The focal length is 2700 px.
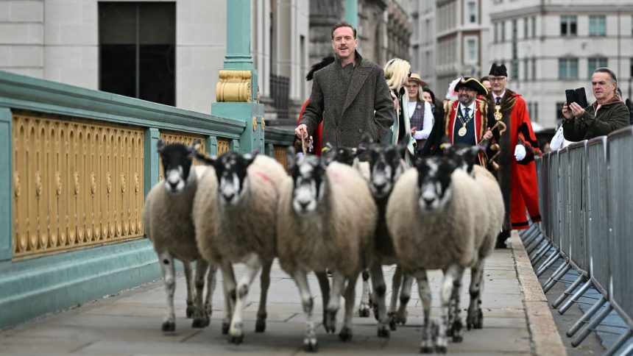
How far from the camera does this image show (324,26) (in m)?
77.8

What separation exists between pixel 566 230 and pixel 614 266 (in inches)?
364

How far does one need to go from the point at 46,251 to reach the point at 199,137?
27.2 ft

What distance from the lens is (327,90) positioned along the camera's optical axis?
21.2 meters

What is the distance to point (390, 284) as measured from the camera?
23.0 metres

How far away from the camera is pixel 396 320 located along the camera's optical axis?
1756cm

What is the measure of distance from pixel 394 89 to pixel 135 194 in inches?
118

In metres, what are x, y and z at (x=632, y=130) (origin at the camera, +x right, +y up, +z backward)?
(1.89, 0.28, -16.14)

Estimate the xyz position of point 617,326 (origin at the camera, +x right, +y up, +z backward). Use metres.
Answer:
(2.24, -1.11, -20.17)

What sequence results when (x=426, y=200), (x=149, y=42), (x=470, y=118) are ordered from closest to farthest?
(x=426, y=200)
(x=470, y=118)
(x=149, y=42)

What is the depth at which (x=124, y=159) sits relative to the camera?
22203 mm

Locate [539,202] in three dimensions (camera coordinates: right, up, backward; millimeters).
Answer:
(3286, -363, -39750)

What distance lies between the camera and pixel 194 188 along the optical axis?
55.3ft

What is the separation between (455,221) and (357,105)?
5903mm

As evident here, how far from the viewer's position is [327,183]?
15.5 m

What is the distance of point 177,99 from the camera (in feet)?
149

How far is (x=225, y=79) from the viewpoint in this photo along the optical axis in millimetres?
29766

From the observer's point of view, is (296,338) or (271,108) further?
(271,108)

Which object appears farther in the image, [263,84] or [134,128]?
[263,84]

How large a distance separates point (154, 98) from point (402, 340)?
98.2 feet

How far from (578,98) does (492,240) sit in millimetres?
9378

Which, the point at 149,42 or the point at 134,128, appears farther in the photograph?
the point at 149,42

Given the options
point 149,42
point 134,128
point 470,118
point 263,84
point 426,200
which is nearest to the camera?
point 426,200
